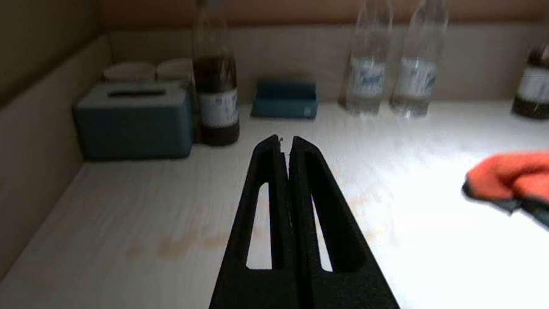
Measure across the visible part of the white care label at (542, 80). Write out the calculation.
True span ≈ 5.8 cm
Opposite edges: (539, 102), (544, 68)
Apparent span = √((544 - 539)² + (102 - 68)²) = 34 px
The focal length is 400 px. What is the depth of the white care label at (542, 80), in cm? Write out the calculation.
Distance = focal length × true span / apparent span = 400 × 5.8 / 34 = 68.2 cm
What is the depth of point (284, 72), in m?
0.755
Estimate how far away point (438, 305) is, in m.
0.376
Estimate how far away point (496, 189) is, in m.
0.505
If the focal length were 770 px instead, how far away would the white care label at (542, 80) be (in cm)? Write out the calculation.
Distance = focal length × true span / apparent span = 770 × 5.8 / 34 = 131.4 cm
